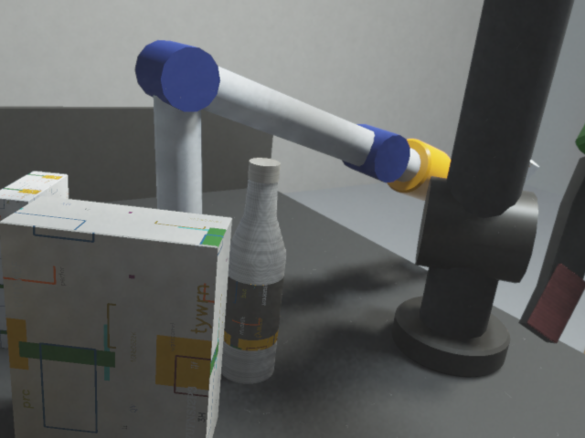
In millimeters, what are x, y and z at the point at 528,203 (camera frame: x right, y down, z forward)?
(255, -17, 605)

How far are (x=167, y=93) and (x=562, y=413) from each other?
51.9cm

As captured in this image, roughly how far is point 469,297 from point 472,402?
11.3 centimetres

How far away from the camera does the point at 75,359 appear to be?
1.468 feet

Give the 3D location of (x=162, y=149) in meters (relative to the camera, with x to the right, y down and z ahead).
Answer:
(-0.127, -0.068, 0.553)

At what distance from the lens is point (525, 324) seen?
0.264 meters

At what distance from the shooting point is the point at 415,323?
67.5 centimetres

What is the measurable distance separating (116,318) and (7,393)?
0.195 meters

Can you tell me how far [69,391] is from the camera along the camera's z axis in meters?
0.458

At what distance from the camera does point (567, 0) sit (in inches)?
20.15

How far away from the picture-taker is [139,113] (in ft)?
3.503

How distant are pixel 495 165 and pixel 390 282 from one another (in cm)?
32.9

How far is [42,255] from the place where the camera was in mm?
419

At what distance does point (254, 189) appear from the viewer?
537 mm

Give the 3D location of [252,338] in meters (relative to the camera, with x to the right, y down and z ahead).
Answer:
(-0.040, 0.121, 0.572)

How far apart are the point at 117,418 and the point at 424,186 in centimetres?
46.3

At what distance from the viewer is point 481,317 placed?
0.649 meters

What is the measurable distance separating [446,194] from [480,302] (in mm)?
132
